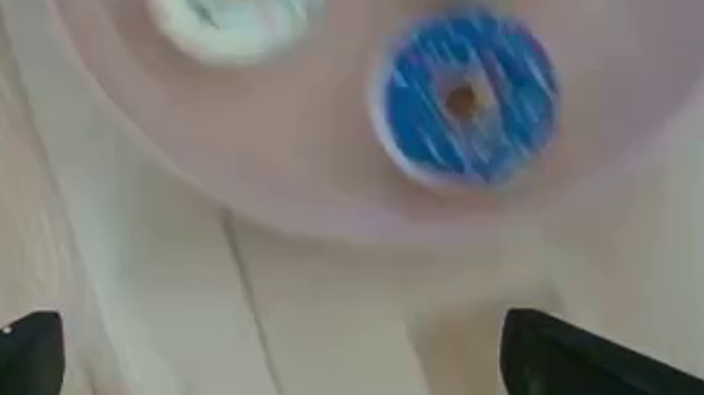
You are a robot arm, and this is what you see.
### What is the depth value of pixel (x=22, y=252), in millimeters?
From where the picture was taken, pixel (x=22, y=252) is about 196 mm away.

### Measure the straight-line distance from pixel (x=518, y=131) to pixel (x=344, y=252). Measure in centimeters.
The segment joining pixel (x=518, y=131) and pixel (x=344, y=252) has a length of 5.8 cm.

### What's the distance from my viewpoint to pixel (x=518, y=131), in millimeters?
Pixel (x=518, y=131) lies at roughly 190 mm from the camera.

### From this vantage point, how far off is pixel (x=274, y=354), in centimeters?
Pixel (x=274, y=354) appears at a camera distance of 20.7 cm.

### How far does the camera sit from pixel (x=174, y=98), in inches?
Pixel (x=174, y=98) has a depth from the camera of 7.2 in.

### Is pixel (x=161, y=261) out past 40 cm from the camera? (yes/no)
No.

